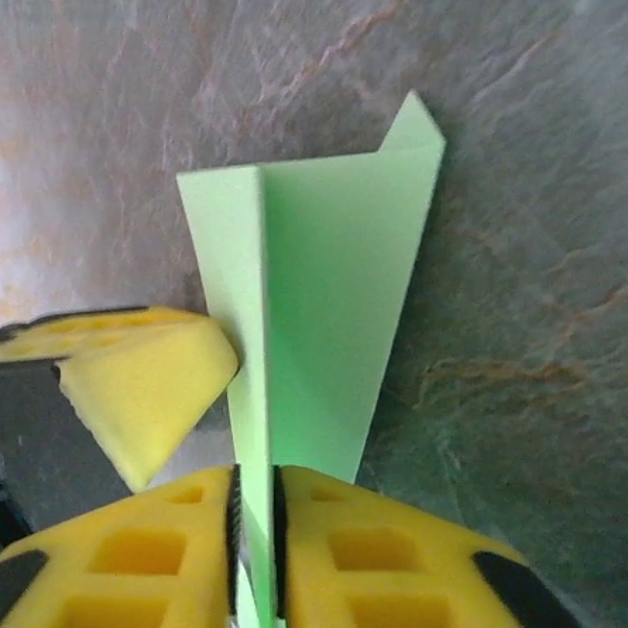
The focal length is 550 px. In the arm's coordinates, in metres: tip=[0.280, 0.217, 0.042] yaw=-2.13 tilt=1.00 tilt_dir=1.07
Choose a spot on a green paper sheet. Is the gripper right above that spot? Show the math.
Green paper sheet: pixel (305, 243)
Going straight down, the gripper lands at: (374, 431)
Offset right in the image: about -0.016 m
Offset up in the image: about 0.036 m
Image right, in the arm's axes = (cos(yaw), sin(yaw)) = (cos(-2.13), sin(-2.13)) = (-0.531, -0.848)
Image up, in the arm's axes = (-sin(yaw), cos(yaw)) = (0.848, -0.531)
Move = offset right * image right + offset up * image up = -0.016 * (-0.531, -0.848) + 0.036 * (0.848, -0.531) = (0.039, -0.006) m
Goal = tip + move = (0.280, 0.217) + (0.039, -0.006) = (0.319, 0.211) m
Distance to move = sqrt(0.039^2 + (-0.006)^2) = 0.039 m
Lined up (within 0.02 m)? 0.039 >= 0.02, so no
